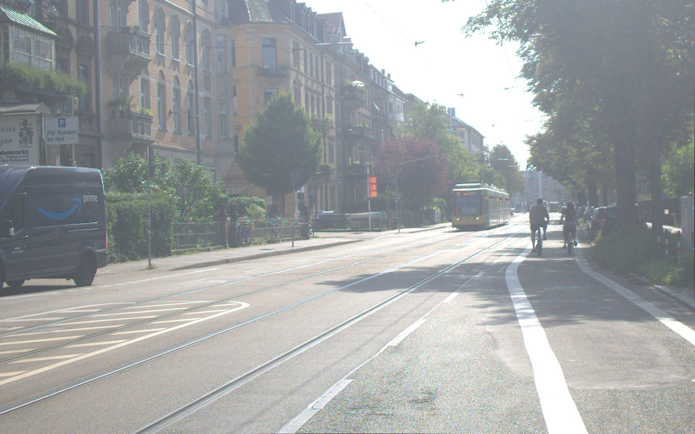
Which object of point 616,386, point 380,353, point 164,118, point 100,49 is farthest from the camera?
point 164,118

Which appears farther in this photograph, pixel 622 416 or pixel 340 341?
pixel 340 341

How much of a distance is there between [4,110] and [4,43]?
25.4ft

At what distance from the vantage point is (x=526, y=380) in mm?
10500

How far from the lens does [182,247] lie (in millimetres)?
44368

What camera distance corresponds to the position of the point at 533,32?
137ft

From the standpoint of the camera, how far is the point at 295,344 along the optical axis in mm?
13821

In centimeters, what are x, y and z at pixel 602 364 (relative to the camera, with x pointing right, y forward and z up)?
(233, 1126, -137)

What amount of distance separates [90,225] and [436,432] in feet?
67.5

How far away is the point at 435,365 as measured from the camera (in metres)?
11.4

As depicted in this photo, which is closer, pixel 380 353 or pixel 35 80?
pixel 380 353

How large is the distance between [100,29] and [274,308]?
1452 inches

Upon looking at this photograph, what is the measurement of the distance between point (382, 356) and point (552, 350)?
1724 millimetres

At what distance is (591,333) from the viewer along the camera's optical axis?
1373 centimetres

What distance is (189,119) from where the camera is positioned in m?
66.2

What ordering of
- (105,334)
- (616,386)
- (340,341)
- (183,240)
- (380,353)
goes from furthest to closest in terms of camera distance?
(183,240), (105,334), (340,341), (380,353), (616,386)

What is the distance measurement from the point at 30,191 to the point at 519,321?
13.4 metres

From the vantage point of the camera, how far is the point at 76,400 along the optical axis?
9.96m

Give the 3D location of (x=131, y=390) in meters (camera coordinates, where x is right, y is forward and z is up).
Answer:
(-1.81, 10.53, -1.50)

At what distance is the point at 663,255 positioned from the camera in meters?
25.6

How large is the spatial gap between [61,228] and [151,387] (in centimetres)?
1658

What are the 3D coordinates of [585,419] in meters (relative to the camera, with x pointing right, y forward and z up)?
(1.67, 8.64, -1.43)

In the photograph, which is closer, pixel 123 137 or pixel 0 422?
pixel 0 422
